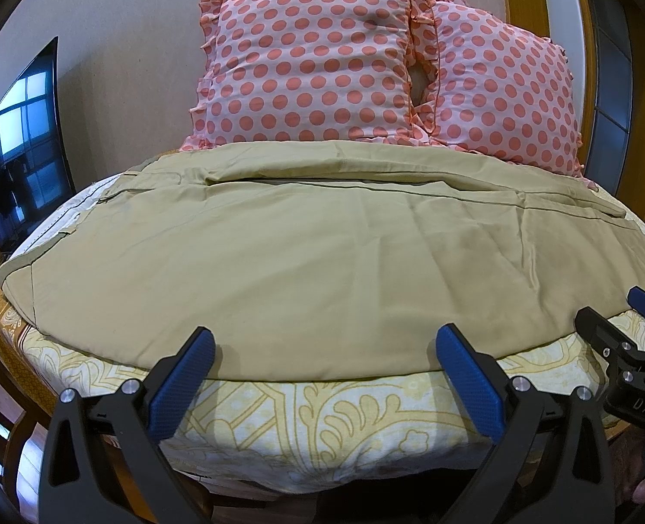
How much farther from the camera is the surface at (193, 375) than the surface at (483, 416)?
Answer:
0.9 inches
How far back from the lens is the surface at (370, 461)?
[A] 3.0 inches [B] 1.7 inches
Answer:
A
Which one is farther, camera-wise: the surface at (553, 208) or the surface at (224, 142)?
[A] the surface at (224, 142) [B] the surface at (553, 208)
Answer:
A
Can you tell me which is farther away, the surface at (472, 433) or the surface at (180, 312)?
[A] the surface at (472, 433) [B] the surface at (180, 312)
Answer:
B
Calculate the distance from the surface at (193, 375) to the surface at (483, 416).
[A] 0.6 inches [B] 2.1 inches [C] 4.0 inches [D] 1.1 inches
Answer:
C
